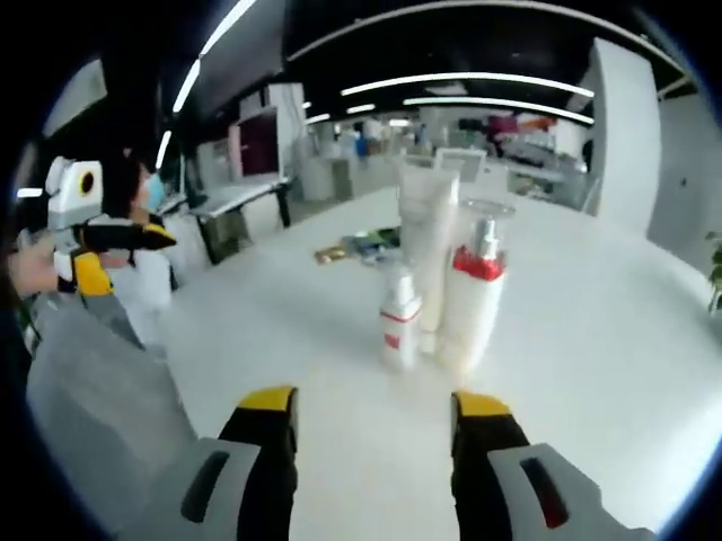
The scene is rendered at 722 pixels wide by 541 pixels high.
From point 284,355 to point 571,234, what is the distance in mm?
736

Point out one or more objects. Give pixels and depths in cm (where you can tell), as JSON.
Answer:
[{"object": "red collar", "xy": [484, 267], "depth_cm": 15.5}, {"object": "red band", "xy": [396, 318]}, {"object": "tall white tube", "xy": [433, 237], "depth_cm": 17.9}]

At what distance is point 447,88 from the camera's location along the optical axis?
361.4 cm

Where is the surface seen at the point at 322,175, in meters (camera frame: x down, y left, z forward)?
(-1.688, 0.844, 3.453)

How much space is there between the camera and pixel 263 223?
5.880 ft

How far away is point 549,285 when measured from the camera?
0.327m

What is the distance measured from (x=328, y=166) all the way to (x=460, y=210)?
3.753 m

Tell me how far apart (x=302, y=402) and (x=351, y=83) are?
5.733 meters

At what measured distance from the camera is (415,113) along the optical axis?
417.7 cm

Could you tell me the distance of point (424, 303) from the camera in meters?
0.216

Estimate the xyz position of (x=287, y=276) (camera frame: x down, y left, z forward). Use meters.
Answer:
(-0.010, 0.161, 0.415)

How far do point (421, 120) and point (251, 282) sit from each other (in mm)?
5323

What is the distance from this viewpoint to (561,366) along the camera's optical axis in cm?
20.1

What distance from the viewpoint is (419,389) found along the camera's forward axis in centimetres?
21.5

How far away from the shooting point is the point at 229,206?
50.1 centimetres

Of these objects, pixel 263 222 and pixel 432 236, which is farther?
pixel 263 222

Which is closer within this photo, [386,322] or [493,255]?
[493,255]

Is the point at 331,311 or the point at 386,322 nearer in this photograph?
the point at 386,322
